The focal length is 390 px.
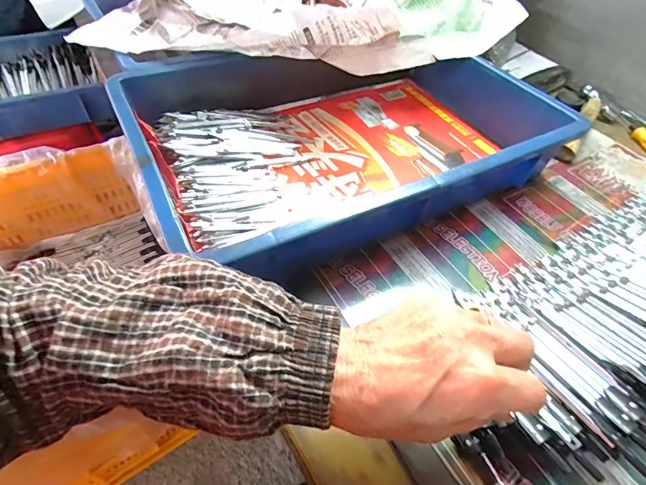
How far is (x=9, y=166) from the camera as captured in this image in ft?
1.92

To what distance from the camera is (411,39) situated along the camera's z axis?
0.47 meters

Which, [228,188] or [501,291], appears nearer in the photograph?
[501,291]

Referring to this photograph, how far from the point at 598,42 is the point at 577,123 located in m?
0.29

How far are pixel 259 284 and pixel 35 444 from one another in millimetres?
162

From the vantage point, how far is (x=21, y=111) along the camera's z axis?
0.67 meters

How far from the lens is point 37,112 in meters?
0.69

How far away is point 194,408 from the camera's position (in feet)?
0.68

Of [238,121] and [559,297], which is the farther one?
[238,121]

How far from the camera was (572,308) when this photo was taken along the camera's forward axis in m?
0.31

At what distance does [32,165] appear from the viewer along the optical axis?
595 millimetres

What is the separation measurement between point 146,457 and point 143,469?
3.2cm

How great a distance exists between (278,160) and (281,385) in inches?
11.65

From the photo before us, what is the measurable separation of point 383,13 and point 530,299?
0.31 meters

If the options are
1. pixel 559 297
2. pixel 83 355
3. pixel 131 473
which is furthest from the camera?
pixel 131 473

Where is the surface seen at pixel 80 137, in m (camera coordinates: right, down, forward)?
(-0.466, -0.202, 0.754)

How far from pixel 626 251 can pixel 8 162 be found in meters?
0.80

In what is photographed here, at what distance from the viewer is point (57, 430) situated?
0.23 meters

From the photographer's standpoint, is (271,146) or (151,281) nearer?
(151,281)

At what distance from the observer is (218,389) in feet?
0.60

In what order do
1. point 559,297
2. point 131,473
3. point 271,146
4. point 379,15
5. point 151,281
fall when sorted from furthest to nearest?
point 131,473
point 271,146
point 379,15
point 559,297
point 151,281

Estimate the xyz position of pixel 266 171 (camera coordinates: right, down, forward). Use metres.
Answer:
(-0.061, -0.078, 0.428)

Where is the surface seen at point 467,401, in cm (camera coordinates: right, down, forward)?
(6.5, 7.2, 17.8)
